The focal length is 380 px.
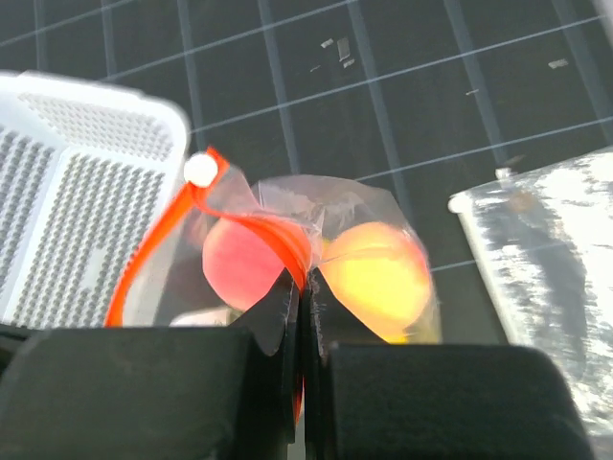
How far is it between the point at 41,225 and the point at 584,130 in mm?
617

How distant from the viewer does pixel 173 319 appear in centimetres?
40.6

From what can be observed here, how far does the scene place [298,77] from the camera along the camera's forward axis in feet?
1.42

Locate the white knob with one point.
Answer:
(199, 170)

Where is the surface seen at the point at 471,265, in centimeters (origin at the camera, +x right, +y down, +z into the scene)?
(16.0, 3.5, 36.4)

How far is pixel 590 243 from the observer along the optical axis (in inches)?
13.46

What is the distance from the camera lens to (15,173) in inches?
17.38

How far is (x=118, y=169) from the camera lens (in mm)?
453

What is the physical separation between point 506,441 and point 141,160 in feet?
1.58

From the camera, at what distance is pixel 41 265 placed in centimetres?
45.1

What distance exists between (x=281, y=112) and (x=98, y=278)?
286mm

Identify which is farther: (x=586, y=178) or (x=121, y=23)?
(x=121, y=23)

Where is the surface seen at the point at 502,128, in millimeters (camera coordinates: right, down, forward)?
(199, -103, 381)

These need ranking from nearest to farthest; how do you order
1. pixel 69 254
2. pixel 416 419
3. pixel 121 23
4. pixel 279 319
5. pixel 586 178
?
pixel 416 419
pixel 279 319
pixel 586 178
pixel 69 254
pixel 121 23

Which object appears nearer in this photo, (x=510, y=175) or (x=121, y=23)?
(x=510, y=175)

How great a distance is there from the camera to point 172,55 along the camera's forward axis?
0.47 meters

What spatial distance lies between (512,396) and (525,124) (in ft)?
1.38

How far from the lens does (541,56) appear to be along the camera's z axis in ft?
1.27
